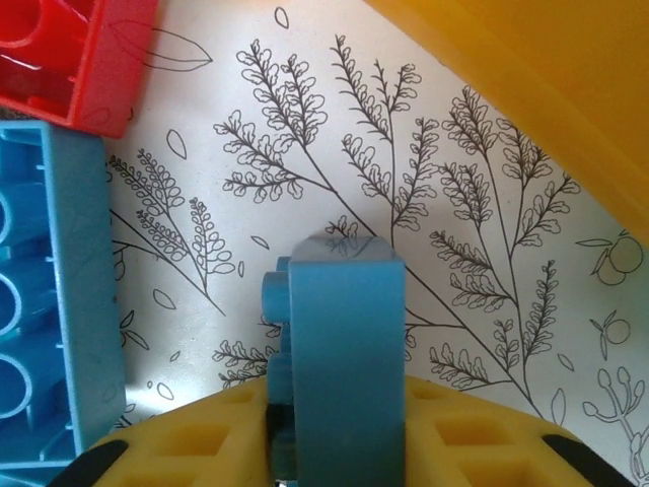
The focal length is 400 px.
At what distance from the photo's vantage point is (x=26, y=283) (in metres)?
0.073

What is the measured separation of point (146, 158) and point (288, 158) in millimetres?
33

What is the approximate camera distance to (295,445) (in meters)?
0.073

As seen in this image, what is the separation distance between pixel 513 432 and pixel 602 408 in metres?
0.064

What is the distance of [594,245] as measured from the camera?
0.100 meters

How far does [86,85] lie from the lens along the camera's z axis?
0.067 metres

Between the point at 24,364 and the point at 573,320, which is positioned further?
the point at 573,320

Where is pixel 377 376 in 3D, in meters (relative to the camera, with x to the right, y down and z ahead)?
(0.008, 0.023, 0.067)

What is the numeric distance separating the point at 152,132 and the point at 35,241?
0.033m

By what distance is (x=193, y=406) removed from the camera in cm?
7.5

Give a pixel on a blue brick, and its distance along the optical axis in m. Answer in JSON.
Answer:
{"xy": [340, 346], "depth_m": 0.066}

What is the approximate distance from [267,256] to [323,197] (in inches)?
0.77

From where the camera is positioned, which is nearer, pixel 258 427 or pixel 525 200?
pixel 258 427

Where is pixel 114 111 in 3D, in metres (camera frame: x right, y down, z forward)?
(-0.042, -0.026, 0.078)

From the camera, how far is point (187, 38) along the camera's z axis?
87 mm

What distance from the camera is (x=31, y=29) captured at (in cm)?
6.7

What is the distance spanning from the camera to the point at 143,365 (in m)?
0.097

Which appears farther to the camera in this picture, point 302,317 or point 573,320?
point 573,320
